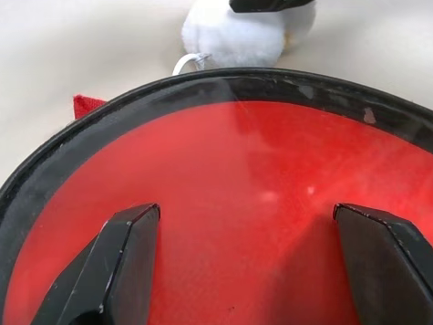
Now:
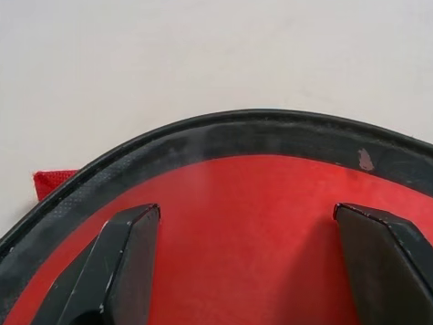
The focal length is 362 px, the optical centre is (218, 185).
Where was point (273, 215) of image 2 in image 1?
moved
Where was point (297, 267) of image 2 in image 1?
moved
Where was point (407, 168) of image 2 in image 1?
[406, 133]
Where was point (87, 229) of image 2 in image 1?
[121, 148]
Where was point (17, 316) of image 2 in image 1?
[58, 204]
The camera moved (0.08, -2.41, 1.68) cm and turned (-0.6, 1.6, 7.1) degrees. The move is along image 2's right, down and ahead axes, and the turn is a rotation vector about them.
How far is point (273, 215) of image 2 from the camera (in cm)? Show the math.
In image 1: it moved, so can't triangulate
Depth by eye ~ 11.5 cm
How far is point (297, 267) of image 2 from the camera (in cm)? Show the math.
In image 1: it moved, so can't triangulate
Depth by eye ~ 10.3 cm
